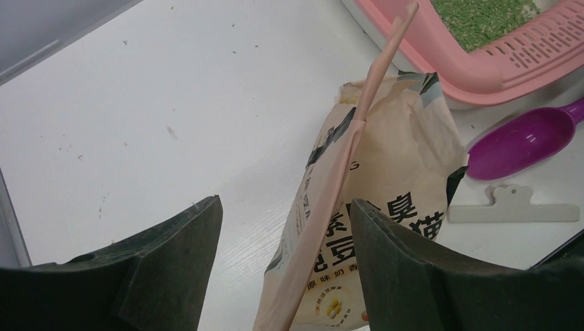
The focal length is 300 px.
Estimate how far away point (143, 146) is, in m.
0.457
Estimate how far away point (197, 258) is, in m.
0.114
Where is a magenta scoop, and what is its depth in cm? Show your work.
Pixel: (529, 138)
Edge pixels: (516, 117), (537, 161)
Apparent span = √((537 - 516)² + (161 - 117)²) = 49 px
True span ≈ 5.8 cm
Depth = focal length · true span / apparent span = 300 · 5.8 / 49 = 35.5 cm
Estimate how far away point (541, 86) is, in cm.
32.7
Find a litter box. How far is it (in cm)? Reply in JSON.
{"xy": [492, 75], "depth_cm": 32.0}
